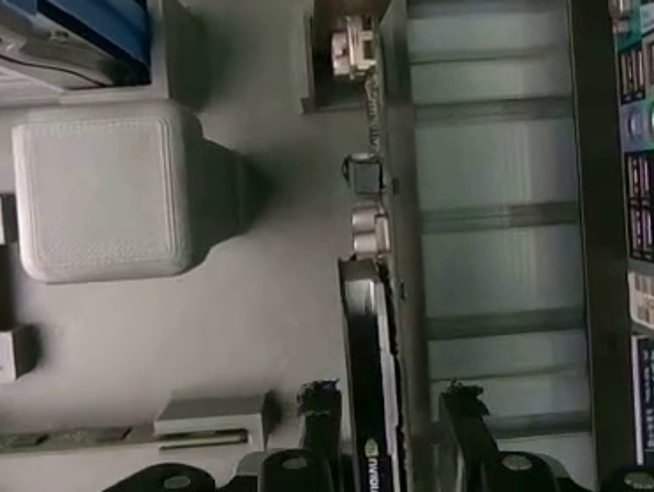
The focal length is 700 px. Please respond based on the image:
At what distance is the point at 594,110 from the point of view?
23.4cm

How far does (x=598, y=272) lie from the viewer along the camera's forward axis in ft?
0.789

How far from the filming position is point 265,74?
0.814ft

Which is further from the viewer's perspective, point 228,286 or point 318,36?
point 228,286

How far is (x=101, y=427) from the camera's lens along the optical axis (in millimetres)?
256

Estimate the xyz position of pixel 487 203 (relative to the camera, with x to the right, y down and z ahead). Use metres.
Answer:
(0.059, -0.016, 0.254)

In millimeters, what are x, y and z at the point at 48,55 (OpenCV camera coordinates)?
(-67, -46, 167)

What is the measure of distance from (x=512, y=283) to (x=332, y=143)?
0.276ft

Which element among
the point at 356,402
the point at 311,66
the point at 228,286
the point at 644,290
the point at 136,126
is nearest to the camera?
the point at 136,126

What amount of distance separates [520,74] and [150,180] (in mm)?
179

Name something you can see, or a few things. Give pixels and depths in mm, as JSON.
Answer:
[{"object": "gpu", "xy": [367, 286], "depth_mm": 178}]

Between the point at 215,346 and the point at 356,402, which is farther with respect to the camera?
the point at 215,346

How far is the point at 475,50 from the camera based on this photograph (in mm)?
249

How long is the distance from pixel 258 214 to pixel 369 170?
82 millimetres

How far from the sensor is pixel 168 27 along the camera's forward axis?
0.212 metres

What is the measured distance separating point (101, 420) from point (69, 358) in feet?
0.083

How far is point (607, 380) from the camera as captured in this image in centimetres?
24.5

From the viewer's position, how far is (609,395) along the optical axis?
24.5cm
